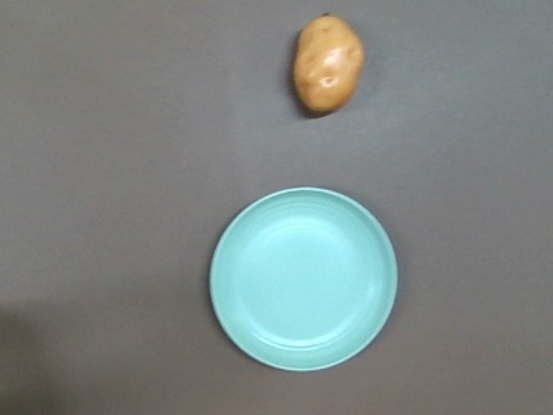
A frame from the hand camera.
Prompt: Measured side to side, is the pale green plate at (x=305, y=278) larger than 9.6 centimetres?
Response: yes

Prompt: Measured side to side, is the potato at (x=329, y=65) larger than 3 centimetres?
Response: yes

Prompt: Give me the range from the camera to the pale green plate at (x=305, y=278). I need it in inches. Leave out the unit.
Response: 26

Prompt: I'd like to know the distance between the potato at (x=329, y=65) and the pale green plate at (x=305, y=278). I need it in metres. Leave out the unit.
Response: 0.22

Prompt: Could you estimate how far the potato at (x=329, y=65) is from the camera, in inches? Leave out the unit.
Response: 23

